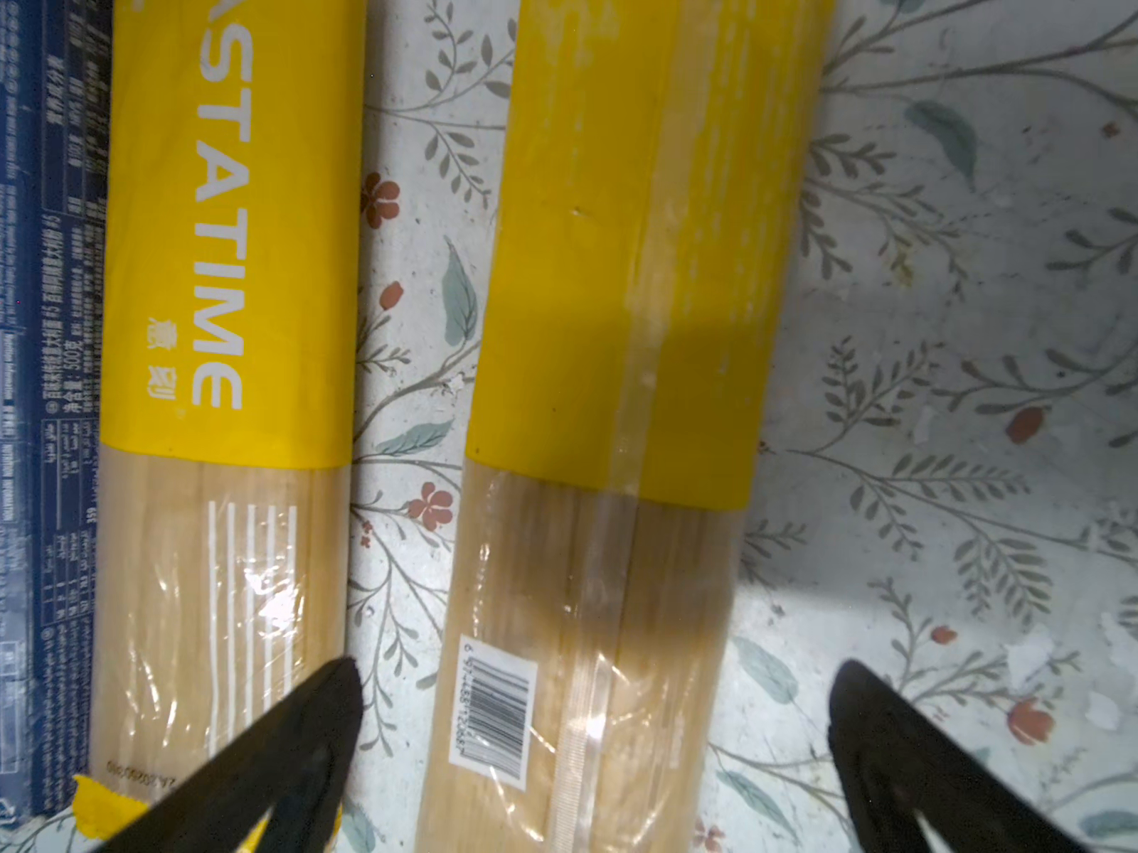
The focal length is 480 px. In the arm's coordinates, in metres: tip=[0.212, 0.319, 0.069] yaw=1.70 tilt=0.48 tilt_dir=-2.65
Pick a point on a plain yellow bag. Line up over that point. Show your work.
Plain yellow bag: at (624, 296)
Spot straight below the gripper: (611, 620)
Error right in the image: about 0.003 m
Error up in the image: about 0.077 m
Image right, in the arm's axes = (cos(yaw), sin(yaw)) = (cos(1.70), sin(1.70)) = (-0.129, 0.992)
Image up, in the arm's axes = (-sin(yaw), cos(yaw)) = (-0.992, -0.129)
Move = error right * image right + error up * image up = 0.003 * (-0.129, 0.992) + 0.077 * (-0.992, -0.129) = (-0.077, -0.007) m
New position = tip + move = (0.212, 0.319) + (-0.077, -0.007) = (0.135, 0.312) m
Distance to move = sqrt((-0.077)^2 + (-0.007)^2) = 0.077 m
Already lined up (within 0.02 m)? 0.077 >= 0.02, so no
